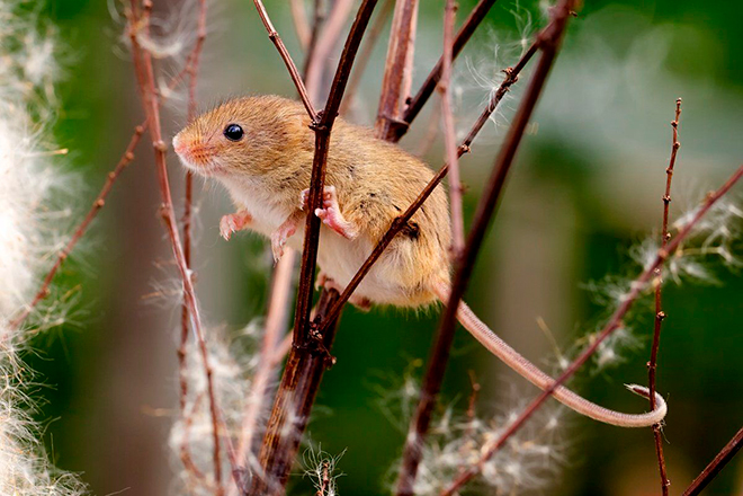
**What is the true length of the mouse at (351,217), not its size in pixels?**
approximately 4.5 inches

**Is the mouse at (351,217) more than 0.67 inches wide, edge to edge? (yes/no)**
yes

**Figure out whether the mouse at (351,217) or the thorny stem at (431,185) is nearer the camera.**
the thorny stem

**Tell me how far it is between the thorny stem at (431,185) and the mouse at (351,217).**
approximately 1.8 inches

